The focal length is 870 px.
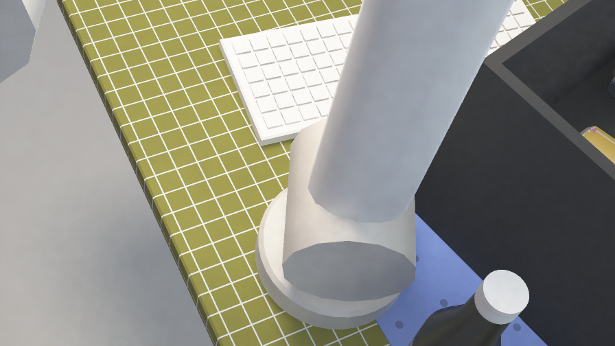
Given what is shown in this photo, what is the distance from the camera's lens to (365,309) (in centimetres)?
74.1

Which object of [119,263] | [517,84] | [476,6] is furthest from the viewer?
[119,263]

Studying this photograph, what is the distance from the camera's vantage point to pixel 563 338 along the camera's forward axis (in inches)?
30.16

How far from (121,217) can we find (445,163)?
96.8cm

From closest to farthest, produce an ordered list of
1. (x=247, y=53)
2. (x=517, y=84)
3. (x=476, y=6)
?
(x=476, y=6), (x=517, y=84), (x=247, y=53)

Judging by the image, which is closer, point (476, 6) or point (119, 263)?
point (476, 6)

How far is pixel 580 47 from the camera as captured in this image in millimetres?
821

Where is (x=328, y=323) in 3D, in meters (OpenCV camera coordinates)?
(0.018, 0.129, 0.750)

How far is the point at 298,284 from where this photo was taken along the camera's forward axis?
0.715m

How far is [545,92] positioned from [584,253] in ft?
0.735

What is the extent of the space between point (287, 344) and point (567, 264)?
0.801ft

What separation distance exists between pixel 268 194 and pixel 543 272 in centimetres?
26.2

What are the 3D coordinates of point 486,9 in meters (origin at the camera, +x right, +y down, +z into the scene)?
(0.096, -0.087, 0.467)

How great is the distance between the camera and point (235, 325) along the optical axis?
75.3cm

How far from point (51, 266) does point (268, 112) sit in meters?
0.824

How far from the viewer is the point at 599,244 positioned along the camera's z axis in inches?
26.29

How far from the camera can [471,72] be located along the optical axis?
1.713 ft

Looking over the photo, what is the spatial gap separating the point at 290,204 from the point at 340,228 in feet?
0.213

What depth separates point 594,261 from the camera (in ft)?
2.239

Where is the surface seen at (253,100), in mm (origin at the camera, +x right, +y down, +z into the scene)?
(-53, -72, 865)

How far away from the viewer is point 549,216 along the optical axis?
69.5 centimetres

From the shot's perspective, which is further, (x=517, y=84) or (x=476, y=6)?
(x=517, y=84)
